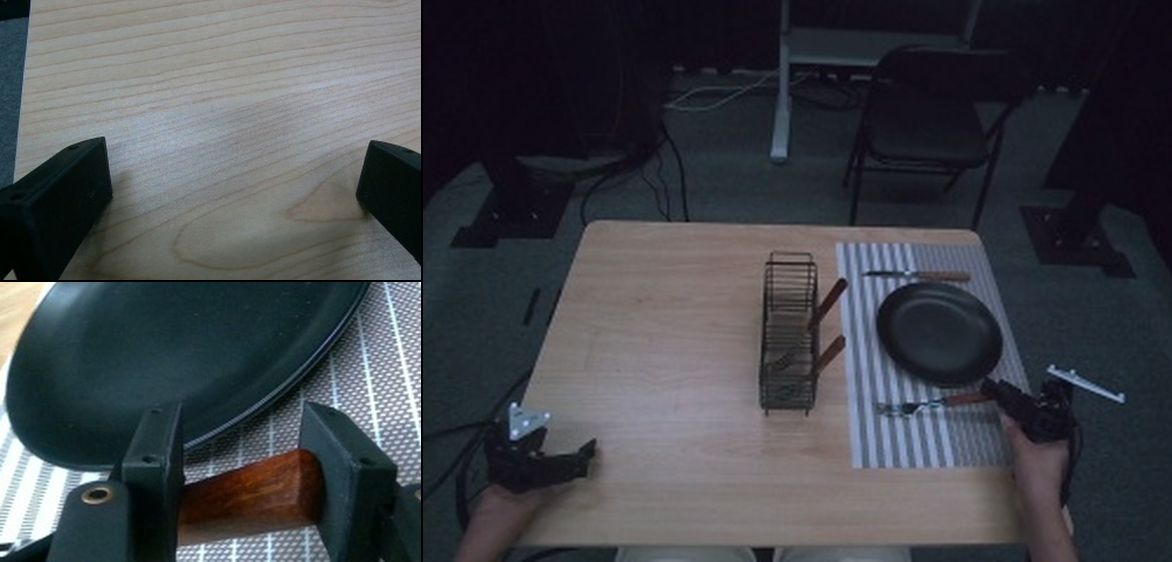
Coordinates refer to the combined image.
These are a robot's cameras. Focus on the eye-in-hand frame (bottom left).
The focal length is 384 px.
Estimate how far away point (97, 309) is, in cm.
25.1
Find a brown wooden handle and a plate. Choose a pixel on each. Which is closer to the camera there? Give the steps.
Brown wooden handle: at (245, 492), depth ~ 8.7 cm
Plate: at (184, 319), depth ~ 20.4 cm
Depths: 8.7 < 20.4
Closer: brown wooden handle
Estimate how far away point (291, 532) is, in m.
0.127
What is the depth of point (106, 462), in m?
0.146
